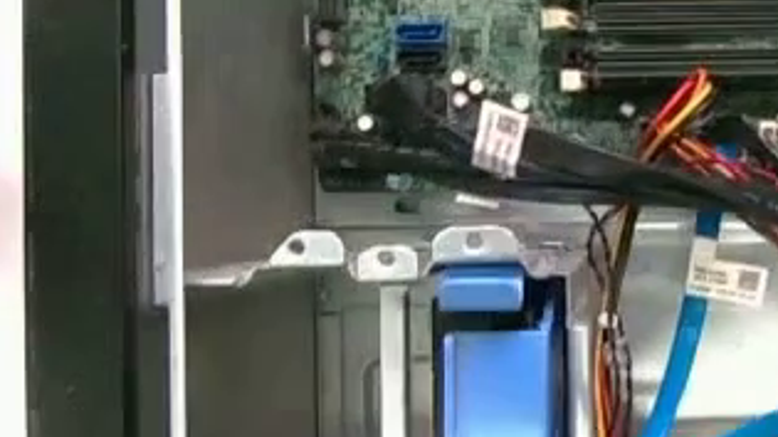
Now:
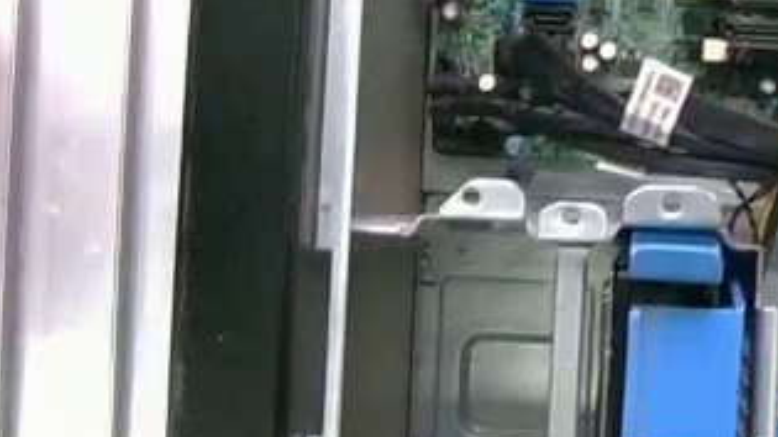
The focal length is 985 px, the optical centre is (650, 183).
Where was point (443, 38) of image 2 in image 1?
[324, 83]
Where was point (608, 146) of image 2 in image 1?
[464, 180]
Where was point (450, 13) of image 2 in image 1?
[327, 60]
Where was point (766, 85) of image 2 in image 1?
[626, 108]
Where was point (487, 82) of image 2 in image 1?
[366, 123]
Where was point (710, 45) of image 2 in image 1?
[567, 76]
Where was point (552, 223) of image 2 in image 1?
[369, 265]
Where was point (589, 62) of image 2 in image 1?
[459, 98]
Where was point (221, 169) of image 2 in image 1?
[60, 241]
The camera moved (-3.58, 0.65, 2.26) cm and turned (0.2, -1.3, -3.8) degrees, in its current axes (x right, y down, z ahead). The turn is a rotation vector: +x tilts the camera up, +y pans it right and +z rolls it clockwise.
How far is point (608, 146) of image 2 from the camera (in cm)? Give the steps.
In image 1: (464, 180)
Lens distortion: small
With the camera's turn undone = (464, 180) rotated by (-0.2, 1.3, 3.8) degrees = (488, 172)
Shift in x = 488 − 608 = -120 px
Pixels from centre = 488 − 650 = -162 px
Depth = (focal length × move right − pixels from centre × move ahead) / shift = (985 × (-3.58) − (-162) × 2.26) / (-120) = (-3526.3 − (-366.12)) / (-120) = -3160.18 / (-120) = 26.3 cm
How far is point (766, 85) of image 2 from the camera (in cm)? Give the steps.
In image 1: (626, 108)
Lens distortion: small
With the camera's turn undone = (626, 108) rotated by (-0.2, 1.3, 3.8) degrees = (653, 111)
Shift in x = 653 − 766 = -113 px
Pixels from centre = 653 − 650 = 3 px
Depth = (focal length × move right − pixels from centre × move ahead) / shift = (985 × (-3.58) − 3 × 2.26) / (-113) = (-3526.3 − 6.78) / (-113) = -3533.08 / (-113) = 31.3 cm
